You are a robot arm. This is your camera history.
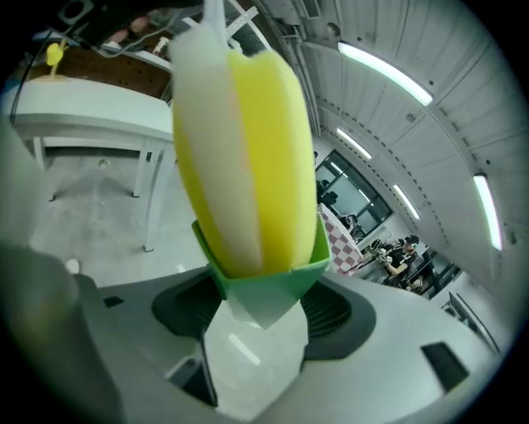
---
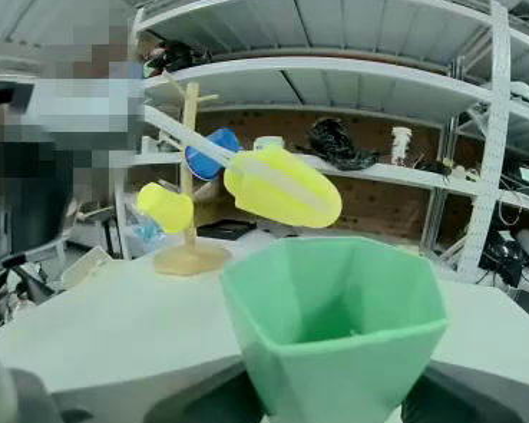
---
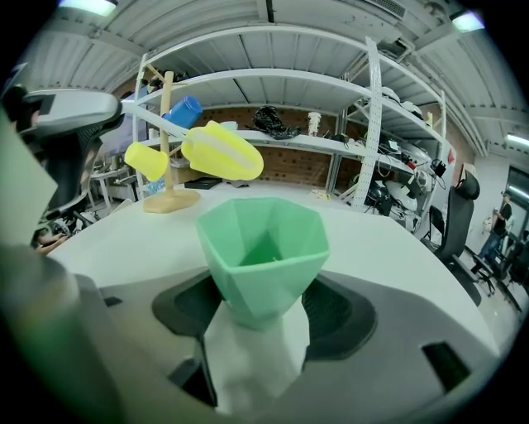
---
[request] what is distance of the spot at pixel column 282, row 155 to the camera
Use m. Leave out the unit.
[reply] 1.37
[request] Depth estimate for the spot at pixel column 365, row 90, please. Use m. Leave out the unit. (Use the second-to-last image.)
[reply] 1.03
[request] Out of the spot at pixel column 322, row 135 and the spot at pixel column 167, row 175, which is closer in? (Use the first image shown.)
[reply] spot at pixel column 167, row 175
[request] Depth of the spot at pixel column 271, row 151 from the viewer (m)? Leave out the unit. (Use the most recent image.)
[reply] 1.36
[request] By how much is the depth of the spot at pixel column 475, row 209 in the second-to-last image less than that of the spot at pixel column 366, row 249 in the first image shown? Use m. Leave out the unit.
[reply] 3.21
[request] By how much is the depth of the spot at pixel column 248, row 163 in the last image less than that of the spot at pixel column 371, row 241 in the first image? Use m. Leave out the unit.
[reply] 3.68
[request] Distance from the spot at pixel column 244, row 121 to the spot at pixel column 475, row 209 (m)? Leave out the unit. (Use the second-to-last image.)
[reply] 1.62
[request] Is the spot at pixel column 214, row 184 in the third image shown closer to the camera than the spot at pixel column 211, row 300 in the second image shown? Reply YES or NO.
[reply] NO
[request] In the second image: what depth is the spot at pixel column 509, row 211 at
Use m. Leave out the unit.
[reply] 0.84
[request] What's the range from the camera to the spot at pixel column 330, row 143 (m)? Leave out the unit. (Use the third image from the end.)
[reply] 4.36
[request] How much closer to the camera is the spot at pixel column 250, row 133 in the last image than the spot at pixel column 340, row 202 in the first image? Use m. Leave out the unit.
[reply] 3.88
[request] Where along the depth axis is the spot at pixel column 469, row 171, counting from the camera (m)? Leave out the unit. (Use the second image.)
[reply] 0.79
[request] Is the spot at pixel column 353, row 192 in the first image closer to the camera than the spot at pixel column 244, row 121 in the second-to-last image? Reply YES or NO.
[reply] NO
